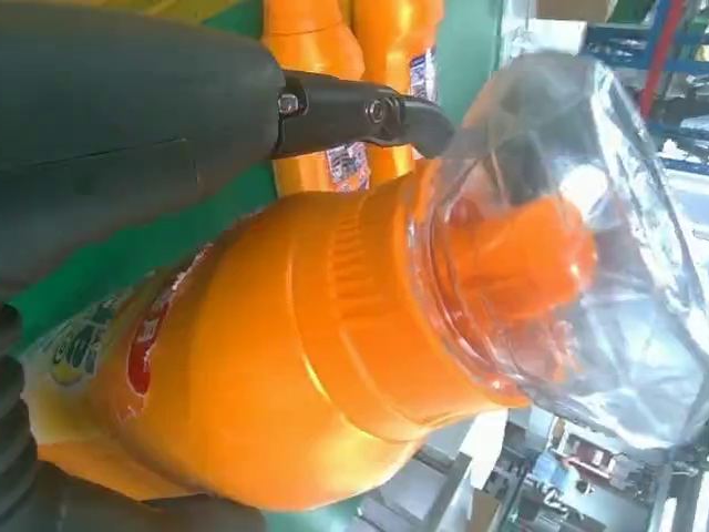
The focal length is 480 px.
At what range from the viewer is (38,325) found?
0.29 meters

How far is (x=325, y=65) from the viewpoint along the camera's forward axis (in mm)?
332

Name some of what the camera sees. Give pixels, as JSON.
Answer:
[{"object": "bottle", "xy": [266, 366]}]

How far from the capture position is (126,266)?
32.6 cm

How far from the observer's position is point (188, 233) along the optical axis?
1.182 ft

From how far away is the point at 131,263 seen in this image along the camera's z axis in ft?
1.07

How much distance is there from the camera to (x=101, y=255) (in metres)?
0.31

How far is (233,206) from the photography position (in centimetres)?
38.8

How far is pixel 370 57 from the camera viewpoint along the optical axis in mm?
403
